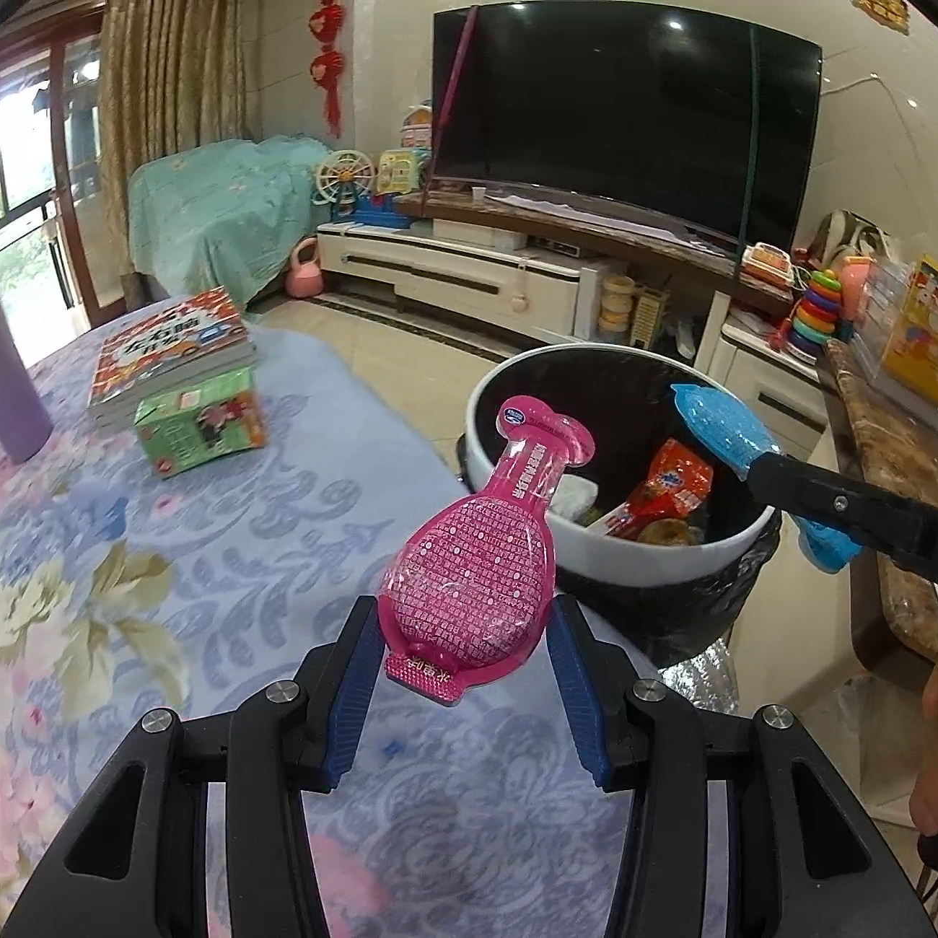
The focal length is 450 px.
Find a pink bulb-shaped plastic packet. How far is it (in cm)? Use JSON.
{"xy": [466, 594], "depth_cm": 10.8}
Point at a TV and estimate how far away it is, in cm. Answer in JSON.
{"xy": [570, 118], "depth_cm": 91.8}
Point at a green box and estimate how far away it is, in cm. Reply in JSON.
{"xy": [213, 418], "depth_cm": 24.0}
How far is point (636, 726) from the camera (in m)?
0.071
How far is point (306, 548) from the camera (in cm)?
20.7
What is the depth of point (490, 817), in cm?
13.0
